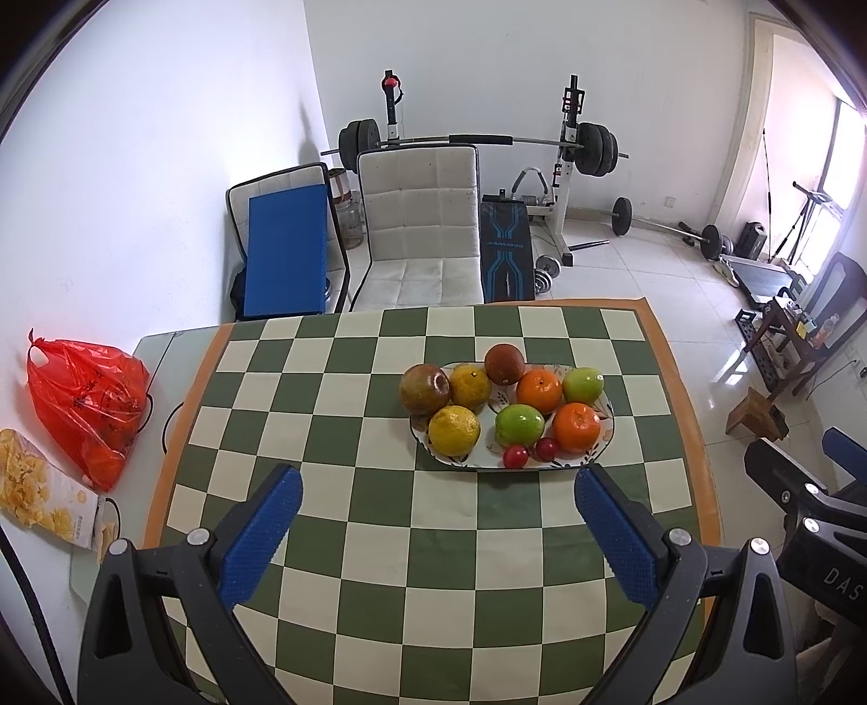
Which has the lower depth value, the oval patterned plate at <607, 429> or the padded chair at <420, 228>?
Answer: The nearer one is the oval patterned plate.
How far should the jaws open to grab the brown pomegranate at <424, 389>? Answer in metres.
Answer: That'd be about 0.062 m.
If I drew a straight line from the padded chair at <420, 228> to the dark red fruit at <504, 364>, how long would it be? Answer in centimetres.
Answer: I get 83.1 cm.
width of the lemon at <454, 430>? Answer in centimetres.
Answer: Maybe 6.0 cm.
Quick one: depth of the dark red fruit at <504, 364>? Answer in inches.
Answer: It's roughly 16.3 in from the lens.
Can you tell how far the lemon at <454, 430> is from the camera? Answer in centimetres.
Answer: Approximately 36.9 cm.
